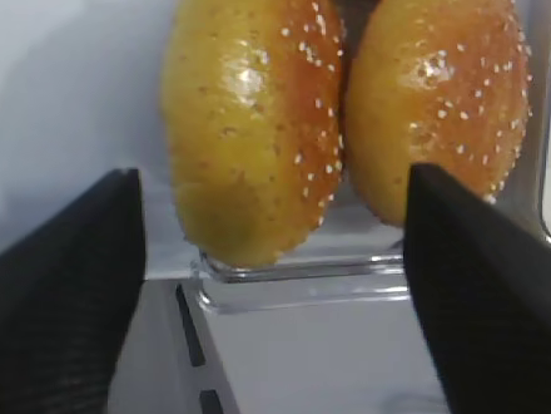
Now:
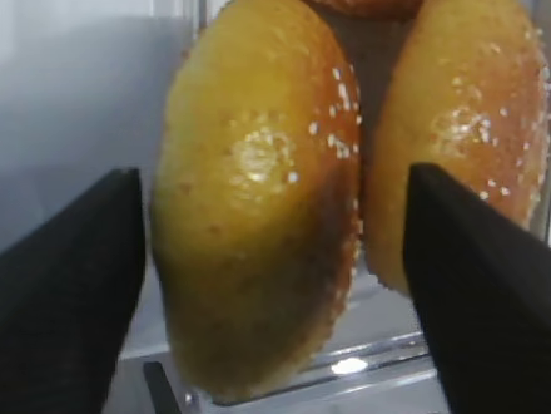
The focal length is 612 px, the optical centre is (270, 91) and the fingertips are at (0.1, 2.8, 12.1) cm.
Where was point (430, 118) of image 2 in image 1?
[394, 47]
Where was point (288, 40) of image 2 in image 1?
out of view
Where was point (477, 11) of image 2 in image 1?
out of view
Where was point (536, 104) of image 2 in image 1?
[501, 53]
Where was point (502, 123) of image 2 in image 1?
[459, 56]
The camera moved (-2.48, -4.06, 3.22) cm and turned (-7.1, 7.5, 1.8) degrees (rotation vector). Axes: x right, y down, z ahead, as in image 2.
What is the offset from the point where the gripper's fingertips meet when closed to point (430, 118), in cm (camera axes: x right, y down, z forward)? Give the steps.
Same point in image 1: (394, 47)
Lens distortion: small
Corrected for the turn = (394, 47) rotated by (7.1, -7.5, -1.8) degrees = (311, -32)
Shift in y = -32 - 118 = -150 px
Pixels from centre = -32 - 91 = -123 px
Depth = (focal length × move down - pixels from centre × move ahead) / shift = (612 × (-4.06) - (-123) × 3.22) / (-150) = (-2484.72 - (-396.06)) / (-150) = -2088.66 / (-150) = 13.9 cm
Right of the camera = (x - centre x) × depth / focal length = (430 - 270) × 13.9 / 612 = 3.6 cm
Down from the camera = (y - centre y) × depth / focal length = (118 - 91) × 13.9 / 612 = 0.6 cm
From the fingertips = (right, down, depth) - fingertips = (3.6, 0.6, 13.9) - (0.1, 2.8, 12.1) = (3.5, -2.2, 1.8) cm
If I closed now, would that point be between the fingertips? no
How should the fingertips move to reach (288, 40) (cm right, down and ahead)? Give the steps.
Same point in image 1: out of view, so can't triangulate
Estimated depth ≈ 12.3 cm
Right of the camera = (x - centre x) × depth / focal length = (288 - 270) × 12.3 / 612 = 0.4 cm
Down from the camera = (y - centre y) × depth / focal length = (40 - 91) × 12.3 / 612 = -1.0 cm
From the fingertips = (right, down, depth) - fingertips = (0.4, -1.0, 12.3) - (0.1, 2.8, 12.1) = (0.3, -3.8, 0.2) cm
If I closed now, would that point be between the fingertips? no
